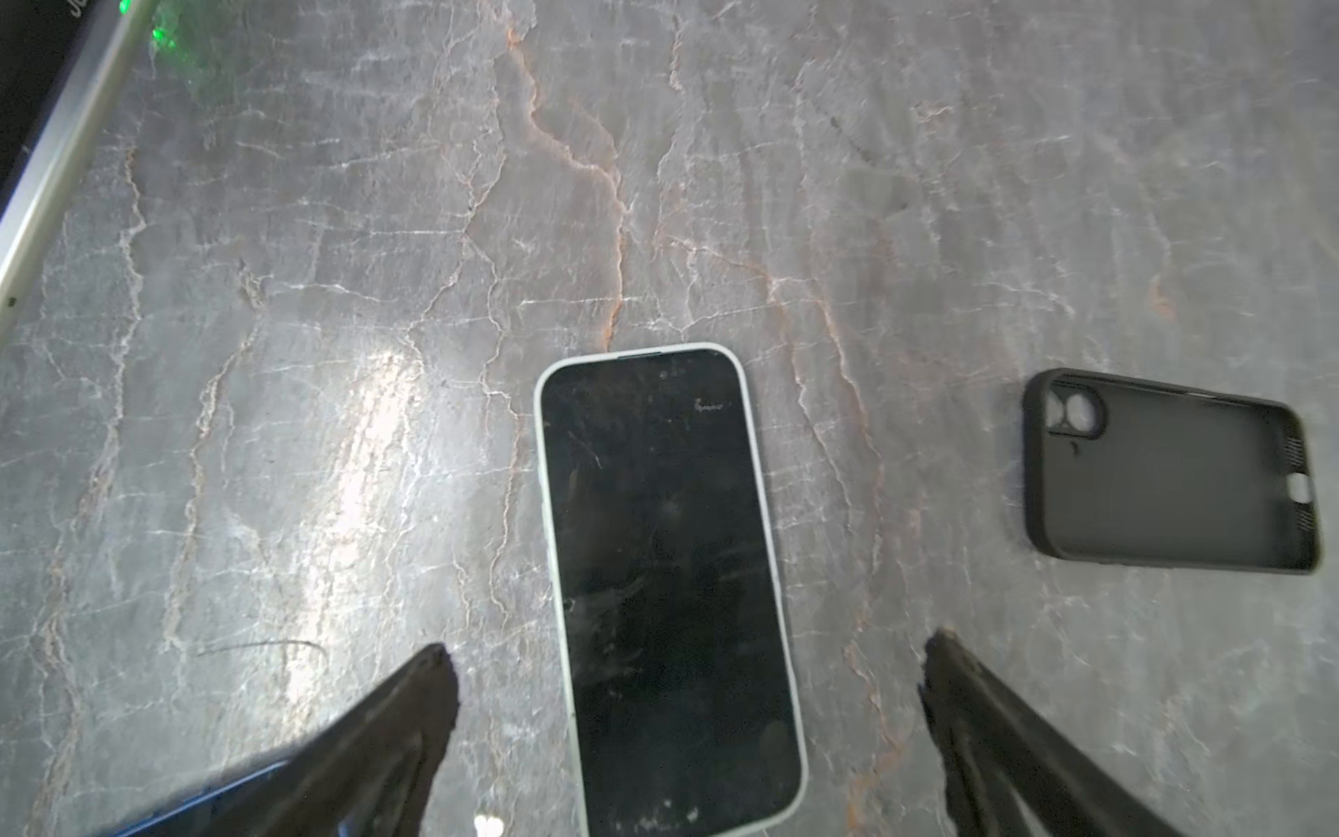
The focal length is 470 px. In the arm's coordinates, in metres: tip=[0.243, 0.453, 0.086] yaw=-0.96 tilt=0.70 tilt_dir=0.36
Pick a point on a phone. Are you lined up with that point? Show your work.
Phone: at (685, 734)
Where the gripper would land if lowered straight down: (641, 605)
Error right in the image ≈ 0.016 m
Error up in the image ≈ -0.038 m
Image right, in the arm's axes = (cos(yaw), sin(yaw)) = (cos(-0.96), sin(-0.96)) = (0.574, -0.819)
Image up, in the arm's axes = (-sin(yaw), cos(yaw)) = (0.819, 0.574)
Move = error right × image right + error up × image up = 0.016 × (0.574, -0.819) + (-0.038) × (0.819, 0.574) = (-0.022, -0.035) m
New position = tip + move = (0.243, 0.453) + (-0.022, -0.035) = (0.221, 0.418) m
Distance to move = √((-0.022)² + (-0.035)²) = 0.041 m
Lined up (within 0.02 m)? 0.041 ≥ 0.02, so no
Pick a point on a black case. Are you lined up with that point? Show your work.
Black case: at (1164, 489)
Where the gripper would land if lowered straight down: (641, 605)
Error right in the image ≈ 0.231 m
Error up in the image ≈ 0.036 m
Image right, in the arm's axes = (cos(yaw), sin(yaw)) = (cos(-0.96), sin(-0.96)) = (0.574, -0.819)
Image up, in the arm's axes = (-sin(yaw), cos(yaw)) = (0.819, 0.574)
Move = error right × image right + error up × image up = 0.231 × (0.574, -0.819) + 0.036 × (0.819, 0.574) = (0.162, -0.169) m
New position = tip + move = (0.243, 0.453) + (0.162, -0.169) = (0.405, 0.284) m
Distance to move = √(0.162² + (-0.169)²) = 0.234 m
Lined up (within 0.02 m)? 0.234 ≥ 0.02, so no
